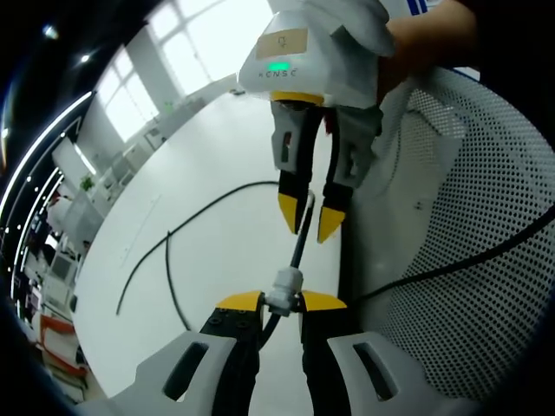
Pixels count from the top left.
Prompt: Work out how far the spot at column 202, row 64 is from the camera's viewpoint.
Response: 1.760 m or so.

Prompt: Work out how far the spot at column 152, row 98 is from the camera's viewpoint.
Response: 2.010 m or so.

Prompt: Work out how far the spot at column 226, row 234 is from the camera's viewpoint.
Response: 0.328 m or so.

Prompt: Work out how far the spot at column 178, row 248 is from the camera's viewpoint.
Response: 0.346 m or so.

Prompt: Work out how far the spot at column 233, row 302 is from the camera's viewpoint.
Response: 0.091 m or so.

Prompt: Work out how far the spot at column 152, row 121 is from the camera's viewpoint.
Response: 2.280 m or so.

